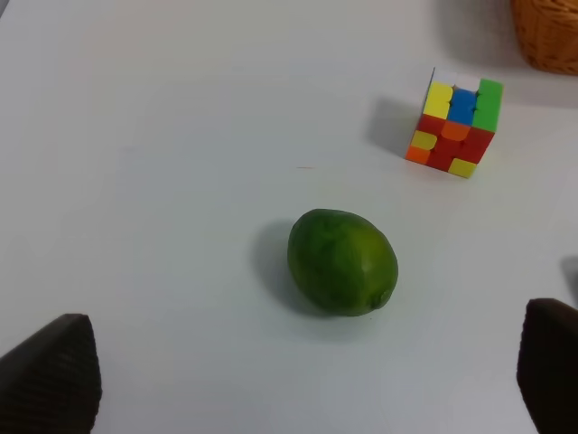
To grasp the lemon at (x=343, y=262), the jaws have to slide right.
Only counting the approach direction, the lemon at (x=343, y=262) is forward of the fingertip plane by 6.0 in.
